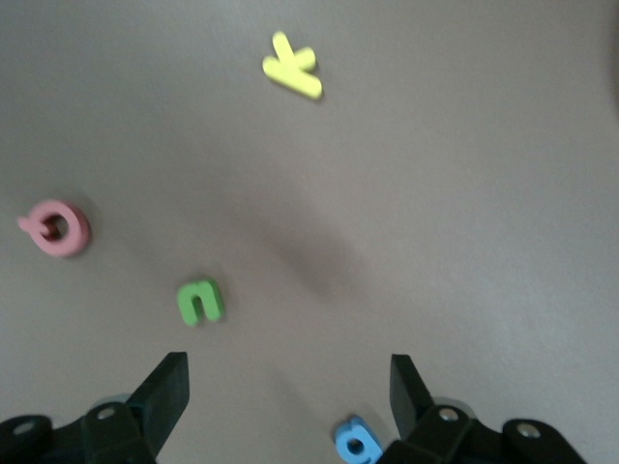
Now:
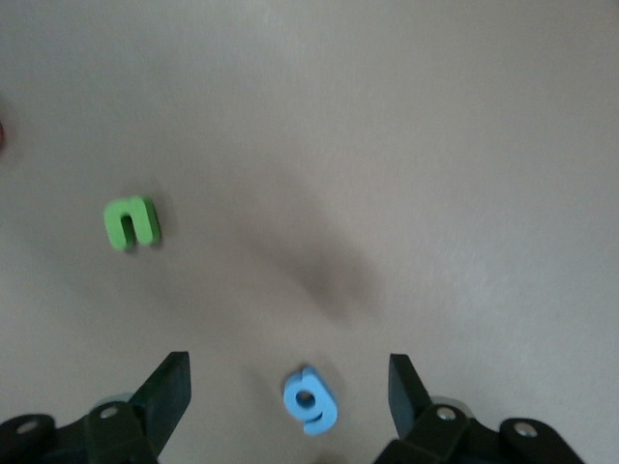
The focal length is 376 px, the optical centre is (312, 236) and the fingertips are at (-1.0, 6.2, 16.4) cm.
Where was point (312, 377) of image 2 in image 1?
[360, 427]
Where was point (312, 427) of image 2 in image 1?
out of view
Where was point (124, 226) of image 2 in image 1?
[194, 305]
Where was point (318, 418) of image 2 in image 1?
[367, 462]
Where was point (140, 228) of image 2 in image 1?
[209, 307]
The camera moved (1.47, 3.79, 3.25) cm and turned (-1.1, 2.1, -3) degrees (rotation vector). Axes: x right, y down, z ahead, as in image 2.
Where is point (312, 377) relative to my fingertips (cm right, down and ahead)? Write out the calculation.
Match in image 1: (360, 427)
Lens distortion: small
Corrected for the turn = (360, 427) rotated by (1.1, -2.1, 3) degrees = (336, 419)
Disparity in y = 419 - 377 = 42 px
Pixels from centre = 419 - 236 = 183 px
Depth = (focal length · move down - pixels from centre · move ahead) / disparity = (376 · 3.79 - 183 · 3.25) / 42 = (1425.04 - 594.75) / 42 = 830.29 / 42 = 19.8 cm
Right of the camera = (x - centre x) · depth / focal length = (312 - 312) · 19.8 / 376 = 0.0 cm
Down from the camera = (y - centre y) · depth / focal length = (377 - 236) · 19.8 / 376 = 7.4 cm
Offset = (right, down, depth) - fingertips = (0.0, 7.4, 19.8) - (-1.0, 6.2, 16.4) = (1.0, 1.2, 3.4) cm
Is that point where the fingertips would close? no
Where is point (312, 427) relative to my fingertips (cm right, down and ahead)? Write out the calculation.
Match in image 1: out of view, so can't triangulate
Depth ≈ 19.7 cm
Right of the camera = (x - centre x) · depth / focal length = (312 - 312) · 19.7 / 376 = 0.0 cm
Down from the camera = (y - centre y) · depth / focal length = (427 - 236) · 19.7 / 376 = 10.0 cm
Offset = (right, down, depth) - fingertips = (0.0, 10.0, 19.7) - (-1.0, 6.2, 16.4) = (1.0, 3.8, 3.3) cm
Is that point where the fingertips would close? no
